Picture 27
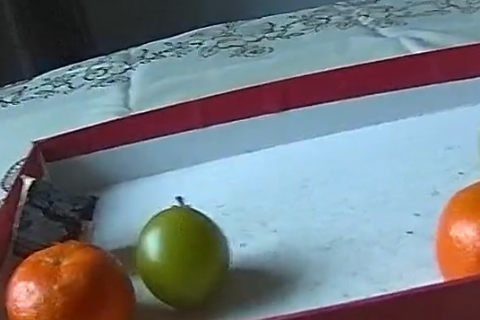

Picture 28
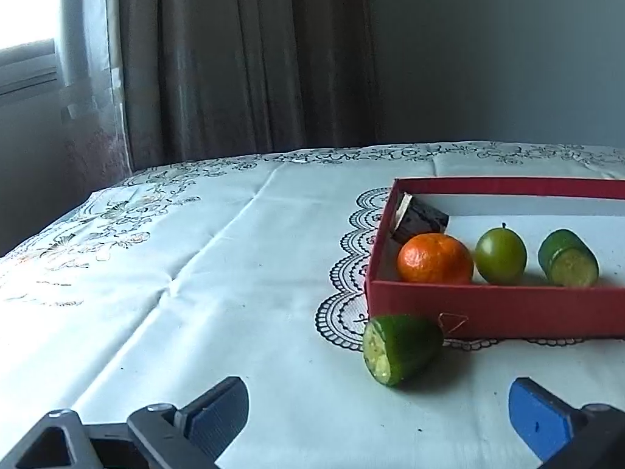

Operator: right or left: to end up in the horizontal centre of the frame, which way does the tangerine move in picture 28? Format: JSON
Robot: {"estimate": "left"}
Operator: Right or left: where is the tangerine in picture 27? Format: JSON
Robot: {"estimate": "left"}
